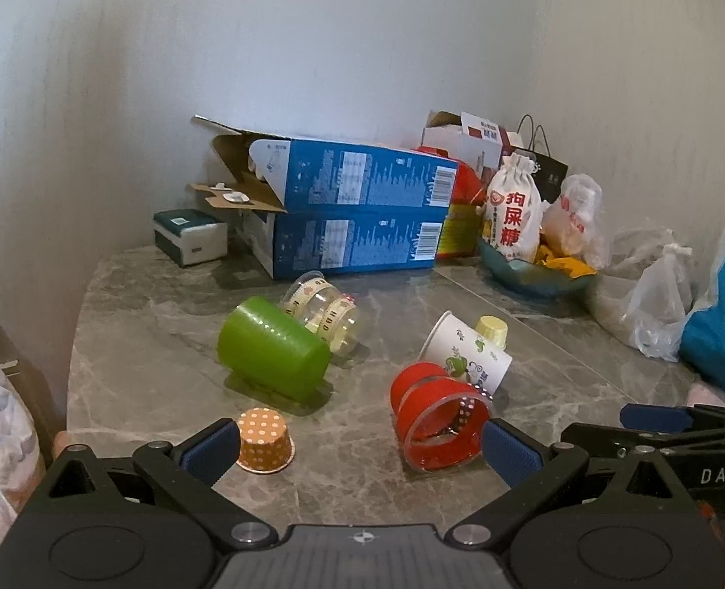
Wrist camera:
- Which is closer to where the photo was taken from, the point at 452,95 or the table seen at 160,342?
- the table seen at 160,342
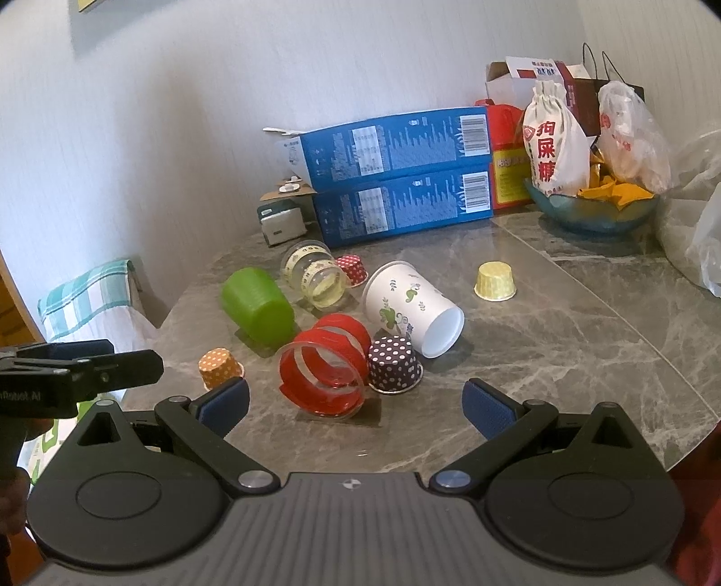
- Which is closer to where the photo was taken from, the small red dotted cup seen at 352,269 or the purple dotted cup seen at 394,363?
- the purple dotted cup
